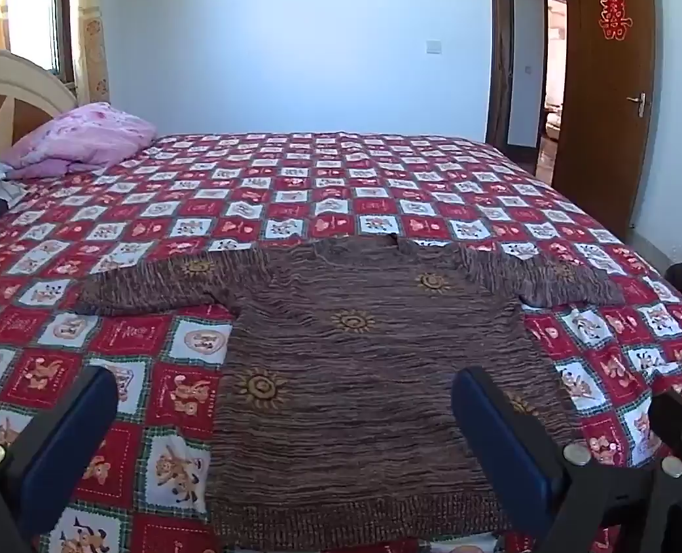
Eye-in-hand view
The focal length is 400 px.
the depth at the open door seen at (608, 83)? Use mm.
about 2111 mm
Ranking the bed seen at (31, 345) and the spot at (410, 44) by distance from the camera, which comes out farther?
the spot at (410, 44)
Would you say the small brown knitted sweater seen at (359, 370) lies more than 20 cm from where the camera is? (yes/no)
yes
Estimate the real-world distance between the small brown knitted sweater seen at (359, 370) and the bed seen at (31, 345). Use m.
about 0.418 m
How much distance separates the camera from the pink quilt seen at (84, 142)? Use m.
about 1.122 m
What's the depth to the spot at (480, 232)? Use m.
about 0.794 m
